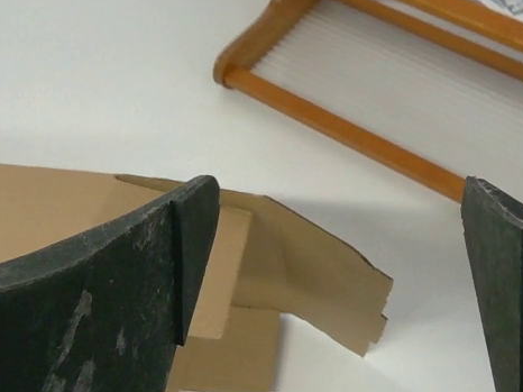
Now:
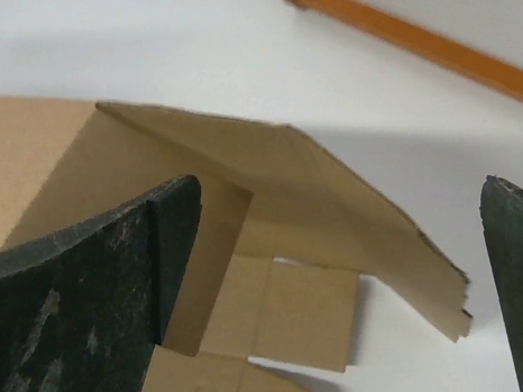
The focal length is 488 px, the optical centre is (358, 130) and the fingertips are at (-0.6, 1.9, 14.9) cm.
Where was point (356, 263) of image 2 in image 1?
[278, 302]
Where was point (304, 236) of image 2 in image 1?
[243, 279]
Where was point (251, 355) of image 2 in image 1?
[182, 390]
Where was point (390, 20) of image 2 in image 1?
[304, 105]
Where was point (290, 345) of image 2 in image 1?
[217, 377]
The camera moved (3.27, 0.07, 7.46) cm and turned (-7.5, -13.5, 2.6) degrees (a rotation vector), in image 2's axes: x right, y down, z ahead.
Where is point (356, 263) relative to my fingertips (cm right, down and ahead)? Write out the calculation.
In image 1: (278, 302)
Lens distortion: small
With the camera's turn undone = (278, 302) rotated by (7.5, 13.5, -2.6) degrees = (401, 232)
Disparity in x = 401 - 356 = 45 px
Pixels from centre = 401 - 358 = 43 px
Depth = (focal length * move right - pixels from centre * move ahead) / disparity = (488 * 3.27 - 43 * 7.46) / 45 = (1595.76 - 320.78) / 45 = 1274.98 / 45 = 28.3 cm
Right of the camera = (x - centre x) * depth / focal length = (356 - 358) * 28.3 / 488 = -0.1 cm
Down from the camera = (y - centre y) * depth / focal length = (263 - 130) * 28.3 / 488 = 7.7 cm
From the fingertips = (right, down, depth) - fingertips = (-0.1, 7.7, 28.3) - (-0.6, 1.9, 14.9) = (0.5, 5.8, 13.4) cm
Would the fingertips close on that exact spot? no
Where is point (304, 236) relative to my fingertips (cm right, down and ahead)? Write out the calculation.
In image 1: (243, 279)
Lens distortion: small
With the camera's turn undone = (243, 279) rotated by (7.5, 13.5, -2.6) degrees = (367, 211)
Disparity in x = 367 - 304 = 63 px
Pixels from centre = 367 - 358 = 9 px
Depth = (focal length * move right - pixels from centre * move ahead) / disparity = (488 * 3.27 - 9 * 7.46) / 63 = (1595.76 - 67.14) / 63 = 1528.62 / 63 = 24.3 cm
Right of the camera = (x - centre x) * depth / focal length = (304 - 358) * 24.3 / 488 = -2.7 cm
Down from the camera = (y - centre y) * depth / focal length = (236 - 130) * 24.3 / 488 = 5.3 cm
From the fingertips = (right, down, depth) - fingertips = (-2.7, 5.3, 24.3) - (-0.6, 1.9, 14.9) = (-2.1, 3.4, 9.4) cm
Would the fingertips close on that exact spot? no
